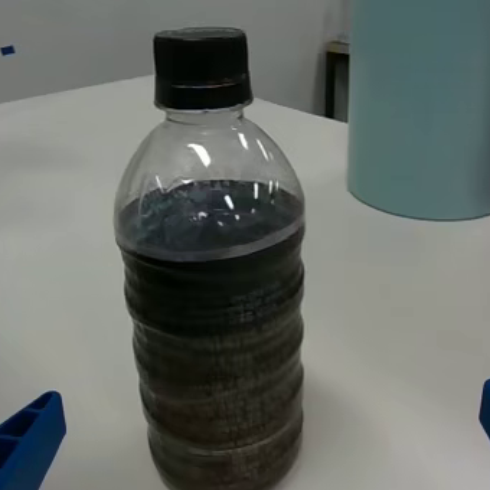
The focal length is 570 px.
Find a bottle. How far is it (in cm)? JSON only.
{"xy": [211, 274], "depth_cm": 18.0}
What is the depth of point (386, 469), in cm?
25.1
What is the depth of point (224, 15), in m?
1.652
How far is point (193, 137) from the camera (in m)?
0.181
